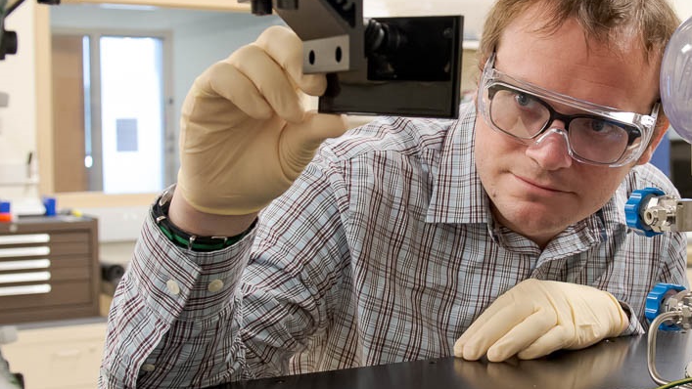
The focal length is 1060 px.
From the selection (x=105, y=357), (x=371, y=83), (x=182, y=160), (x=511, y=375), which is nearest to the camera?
(x=371, y=83)

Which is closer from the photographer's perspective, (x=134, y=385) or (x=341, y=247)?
(x=134, y=385)

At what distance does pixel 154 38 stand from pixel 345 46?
4653 millimetres

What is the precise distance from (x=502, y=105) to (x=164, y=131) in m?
3.77

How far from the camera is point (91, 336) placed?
3900 mm

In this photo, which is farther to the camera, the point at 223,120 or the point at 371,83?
the point at 223,120

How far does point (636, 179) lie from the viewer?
196 cm

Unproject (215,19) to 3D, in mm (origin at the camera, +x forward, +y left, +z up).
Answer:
(5123, 599, 827)

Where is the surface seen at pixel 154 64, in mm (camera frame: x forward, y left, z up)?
(5177, 886, 616)

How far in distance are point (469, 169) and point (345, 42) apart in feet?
3.27

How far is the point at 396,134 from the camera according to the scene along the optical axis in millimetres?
1780

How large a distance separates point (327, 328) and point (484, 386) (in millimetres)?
851

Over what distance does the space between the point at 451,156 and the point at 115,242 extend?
3.09 meters

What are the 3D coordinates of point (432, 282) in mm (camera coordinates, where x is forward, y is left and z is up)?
(1676, -137, -140)

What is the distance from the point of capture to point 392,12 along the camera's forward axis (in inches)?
193

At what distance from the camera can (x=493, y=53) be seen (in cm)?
158

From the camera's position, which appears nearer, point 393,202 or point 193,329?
point 193,329

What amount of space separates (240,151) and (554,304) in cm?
44

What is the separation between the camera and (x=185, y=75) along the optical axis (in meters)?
5.15

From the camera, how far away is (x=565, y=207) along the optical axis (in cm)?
153

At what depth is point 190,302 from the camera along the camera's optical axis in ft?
4.09

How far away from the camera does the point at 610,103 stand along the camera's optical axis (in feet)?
4.62

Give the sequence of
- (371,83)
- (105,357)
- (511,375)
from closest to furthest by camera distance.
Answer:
(371,83)
(511,375)
(105,357)
